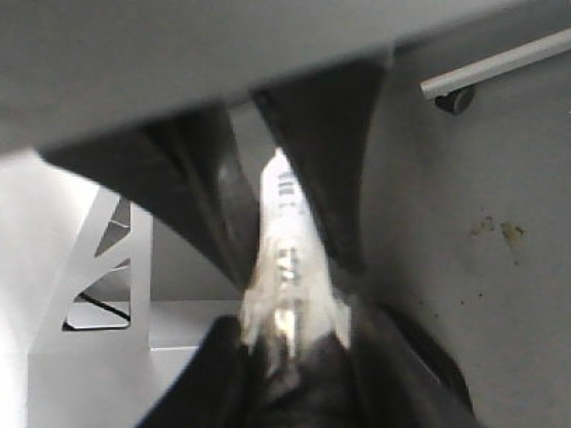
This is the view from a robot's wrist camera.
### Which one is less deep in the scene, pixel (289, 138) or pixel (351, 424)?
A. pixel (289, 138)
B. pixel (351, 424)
B. pixel (351, 424)

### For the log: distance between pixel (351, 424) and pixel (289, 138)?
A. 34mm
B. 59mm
B. 59mm

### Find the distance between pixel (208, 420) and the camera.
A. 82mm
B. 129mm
A. 82mm

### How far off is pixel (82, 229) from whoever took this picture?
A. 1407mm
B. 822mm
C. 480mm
C. 480mm

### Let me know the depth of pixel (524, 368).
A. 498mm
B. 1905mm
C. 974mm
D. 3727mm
C. 974mm

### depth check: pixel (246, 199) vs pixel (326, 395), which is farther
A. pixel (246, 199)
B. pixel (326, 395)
A. pixel (246, 199)

